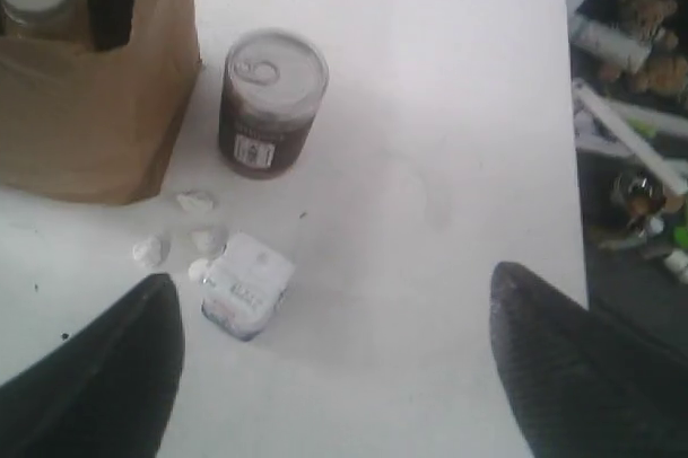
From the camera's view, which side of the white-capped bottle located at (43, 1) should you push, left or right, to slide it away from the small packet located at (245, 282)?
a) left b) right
b
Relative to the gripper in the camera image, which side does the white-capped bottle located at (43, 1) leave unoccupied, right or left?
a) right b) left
a
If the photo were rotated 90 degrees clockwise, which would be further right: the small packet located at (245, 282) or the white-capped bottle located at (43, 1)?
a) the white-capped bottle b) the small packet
a
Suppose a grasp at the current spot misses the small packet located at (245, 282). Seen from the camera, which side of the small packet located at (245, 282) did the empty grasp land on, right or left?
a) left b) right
b
